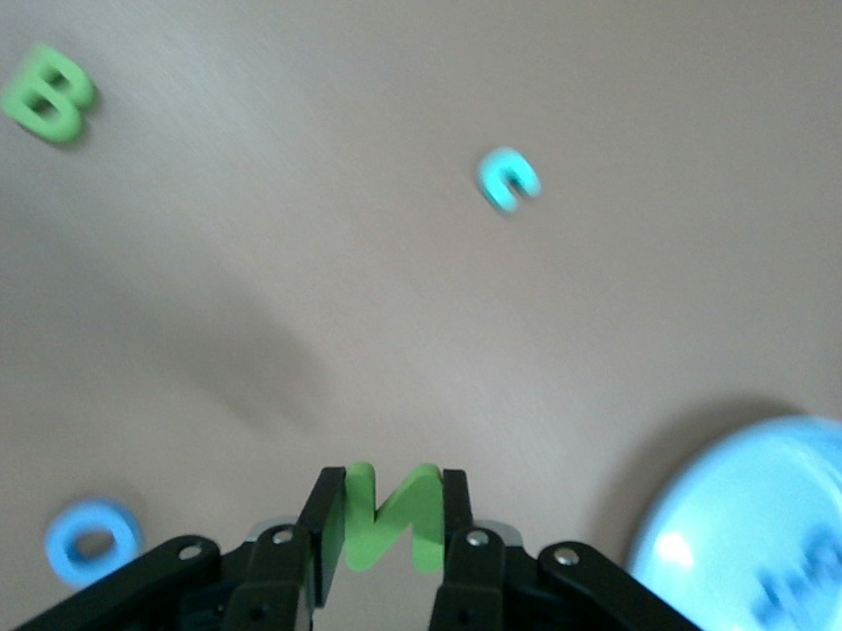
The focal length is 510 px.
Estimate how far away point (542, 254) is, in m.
0.253
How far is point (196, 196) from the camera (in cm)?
21.5
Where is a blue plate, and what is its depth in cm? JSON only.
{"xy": [738, 546], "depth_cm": 28.6}
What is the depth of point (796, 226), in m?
0.287
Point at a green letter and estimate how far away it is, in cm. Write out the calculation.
Location: (45, 97)
Endpoints: (31, 130), (72, 62)
Size in pixels = sqrt((72 - 31)^2 + (130 - 62)^2) = 79 px
True size: about 3.0 cm
Distance = focal length * true size / size in pixels = 510 * 3.0 / 79 = 19.4 cm
